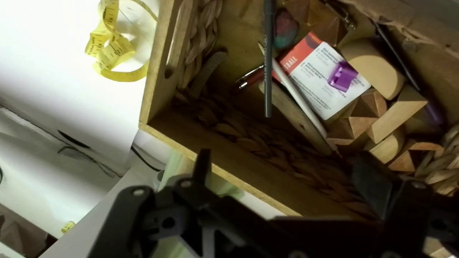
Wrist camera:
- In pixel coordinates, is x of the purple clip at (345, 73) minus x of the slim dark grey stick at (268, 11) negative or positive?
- positive
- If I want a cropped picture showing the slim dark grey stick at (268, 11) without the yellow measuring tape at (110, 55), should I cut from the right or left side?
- left
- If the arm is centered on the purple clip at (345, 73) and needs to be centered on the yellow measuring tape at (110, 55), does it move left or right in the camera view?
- left
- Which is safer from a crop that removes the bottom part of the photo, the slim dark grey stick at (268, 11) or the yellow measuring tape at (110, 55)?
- the slim dark grey stick
